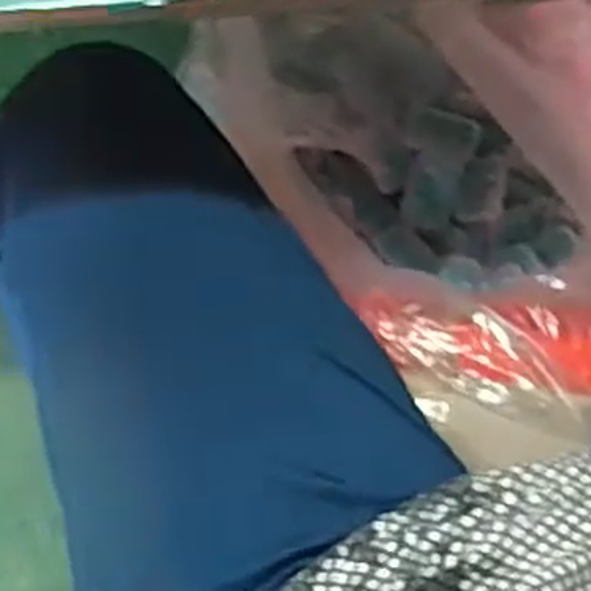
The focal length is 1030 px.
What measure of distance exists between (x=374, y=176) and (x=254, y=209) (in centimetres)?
30.2

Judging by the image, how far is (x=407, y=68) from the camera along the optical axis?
2.577 ft

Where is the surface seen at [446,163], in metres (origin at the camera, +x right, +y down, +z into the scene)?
(0.116, -0.103, 0.811)

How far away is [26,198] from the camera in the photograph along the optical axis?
496 mm

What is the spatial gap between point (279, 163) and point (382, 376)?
198 mm

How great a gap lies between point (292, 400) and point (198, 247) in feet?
0.282

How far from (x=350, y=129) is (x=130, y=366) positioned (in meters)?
0.360

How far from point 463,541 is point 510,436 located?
5.64 inches

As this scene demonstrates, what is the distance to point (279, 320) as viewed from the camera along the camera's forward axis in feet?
1.632

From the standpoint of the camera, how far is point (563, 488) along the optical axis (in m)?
0.405

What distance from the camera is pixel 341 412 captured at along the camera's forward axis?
19.23 inches

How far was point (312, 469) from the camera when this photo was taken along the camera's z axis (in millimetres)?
485

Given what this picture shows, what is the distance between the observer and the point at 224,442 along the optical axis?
490 millimetres

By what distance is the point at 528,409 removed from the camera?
52.7cm

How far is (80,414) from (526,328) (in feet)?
0.792

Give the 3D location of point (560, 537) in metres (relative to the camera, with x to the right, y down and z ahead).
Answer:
(0.094, 0.087, 0.383)

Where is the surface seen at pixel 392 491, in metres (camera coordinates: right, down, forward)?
(0.043, 0.089, 0.478)

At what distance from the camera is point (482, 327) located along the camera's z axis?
1.829 feet
